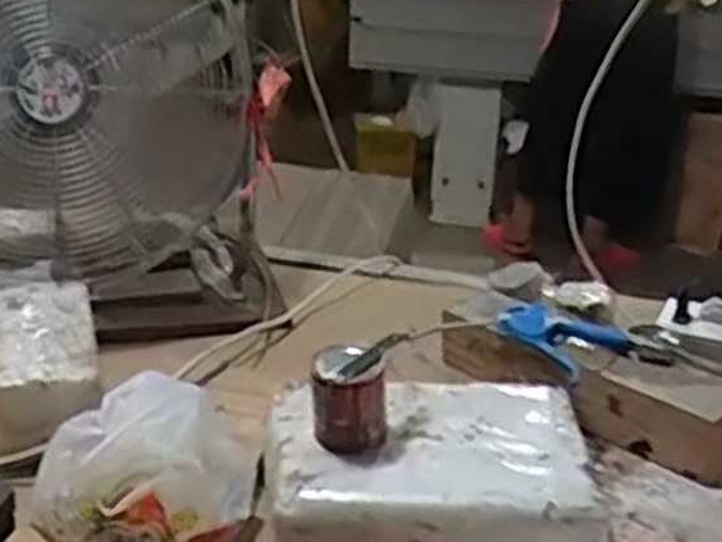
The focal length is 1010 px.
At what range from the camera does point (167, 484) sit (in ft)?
2.700

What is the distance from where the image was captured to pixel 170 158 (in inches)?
55.38

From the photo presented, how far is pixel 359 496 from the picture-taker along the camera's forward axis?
827mm

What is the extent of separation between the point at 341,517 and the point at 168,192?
729mm

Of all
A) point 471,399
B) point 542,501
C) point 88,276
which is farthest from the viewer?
point 88,276

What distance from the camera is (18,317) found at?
1.085 m

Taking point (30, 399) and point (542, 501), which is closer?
point (542, 501)

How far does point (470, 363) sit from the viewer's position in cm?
117.4

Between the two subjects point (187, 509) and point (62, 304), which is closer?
point (187, 509)

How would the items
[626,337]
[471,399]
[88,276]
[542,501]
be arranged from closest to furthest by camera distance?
[542,501], [471,399], [626,337], [88,276]

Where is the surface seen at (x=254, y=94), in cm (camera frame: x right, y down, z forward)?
(-13.6, -22.5, 127.7)

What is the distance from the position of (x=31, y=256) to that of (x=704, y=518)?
0.779 m

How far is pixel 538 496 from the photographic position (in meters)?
0.834

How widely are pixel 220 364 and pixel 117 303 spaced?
0.208m

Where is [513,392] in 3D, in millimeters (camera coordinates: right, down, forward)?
(142, 113, 975)

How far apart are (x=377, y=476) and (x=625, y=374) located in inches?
12.47

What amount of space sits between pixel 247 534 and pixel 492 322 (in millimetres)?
363

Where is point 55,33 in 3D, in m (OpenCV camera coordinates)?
(-0.364, -0.282, 1.170)

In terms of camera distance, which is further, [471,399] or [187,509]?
[471,399]

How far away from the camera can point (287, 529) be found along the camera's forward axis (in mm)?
824

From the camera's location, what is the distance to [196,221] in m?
1.401

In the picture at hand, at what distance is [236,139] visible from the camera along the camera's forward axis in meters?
1.328

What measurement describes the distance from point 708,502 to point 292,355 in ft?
1.552
